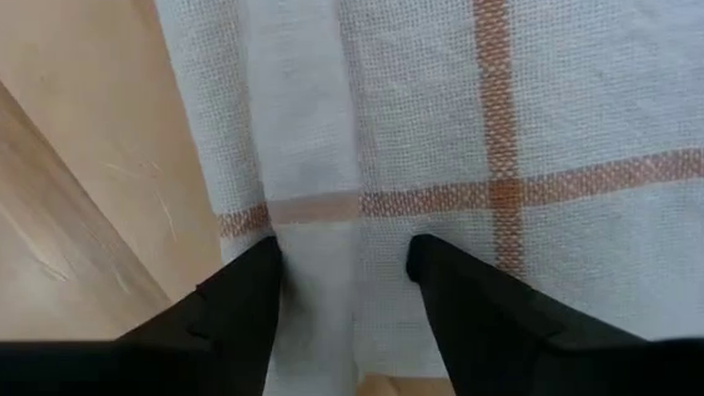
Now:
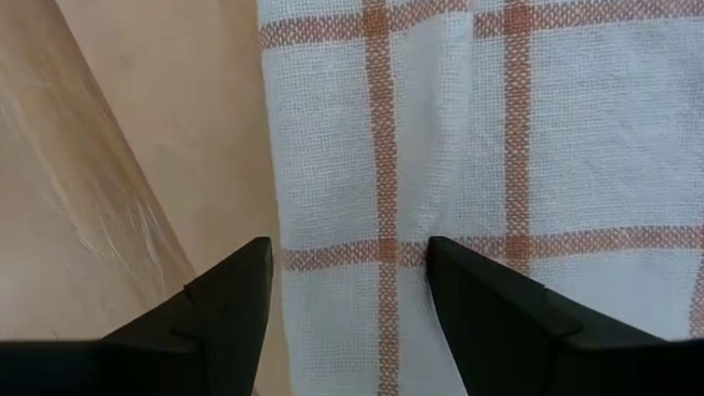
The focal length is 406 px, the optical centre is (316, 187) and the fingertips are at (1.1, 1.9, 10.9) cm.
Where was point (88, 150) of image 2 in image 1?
[32, 183]
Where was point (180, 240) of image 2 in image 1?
[148, 268]
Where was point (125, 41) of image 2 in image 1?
[40, 59]
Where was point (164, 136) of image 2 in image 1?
[108, 161]
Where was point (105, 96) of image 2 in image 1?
[36, 124]
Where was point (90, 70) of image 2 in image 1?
[13, 98]
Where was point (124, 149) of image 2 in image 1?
[68, 178]
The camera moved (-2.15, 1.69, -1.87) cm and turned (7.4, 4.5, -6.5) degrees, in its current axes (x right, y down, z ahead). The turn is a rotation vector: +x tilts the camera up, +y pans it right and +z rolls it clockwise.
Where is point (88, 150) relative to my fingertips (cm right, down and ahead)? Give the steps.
Match in image 1: (32, 183)
Lens distortion: small
Corrected for the turn = (32, 183) rotated by (-7.4, -4.5, 6.5) degrees = (-20, 201)
Parallax in x = -20 - 88 = -108 px
Pixels from centre = -20 - 316 = -336 px
Depth = (focal length * move right - pixels from centre * move ahead) / parallax = (406 * (-2.15) - (-336) * (-1.87)) / (-108) = (-872.9 - 628.32) / (-108) = -1501.22 / (-108) = 13.9 cm
Right of the camera = (x - centre x) * depth / focal length = (88 - 316) * 13.9 / 406 = -7.8 cm
Down from the camera = (y - centre y) * depth / focal length = (150 - 187) * 13.9 / 406 = -1.3 cm
Offset = (right, down, depth) - fingertips = (-7.8, -1.3, 13.9) - (1.1, 1.9, 10.9) = (-8.9, -3.2, 3.0) cm
Would closing now pinch that exact spot? no
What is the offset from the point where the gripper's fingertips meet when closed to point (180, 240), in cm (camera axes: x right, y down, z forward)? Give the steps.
Match in image 1: (148, 268)
Lens distortion: small
Corrected for the turn = (148, 268) rotated by (-7.4, -4.5, 6.5) degrees = (91, 305)
Parallax in x = 91 - 180 = -89 px
Pixels from centre = 91 - 316 = -225 px
Depth = (focal length * move right - pixels from centre * move ahead) / parallax = (406 * (-2.15) - (-225) * (-1.87)) / (-89) = (-872.9 - 420.75) / (-89) = -1293.65 / (-89) = 14.5 cm
Right of the camera = (x - centre x) * depth / focal length = (180 - 316) * 14.5 / 406 = -4.9 cm
Down from the camera = (y - centre y) * depth / focal length = (240 - 187) * 14.5 / 406 = 1.9 cm
Offset = (right, down, depth) - fingertips = (-4.9, 1.9, 14.5) - (1.1, 1.9, 10.9) = (-6.0, 0.0, 3.6) cm
Would closing now pinch that exact spot? no
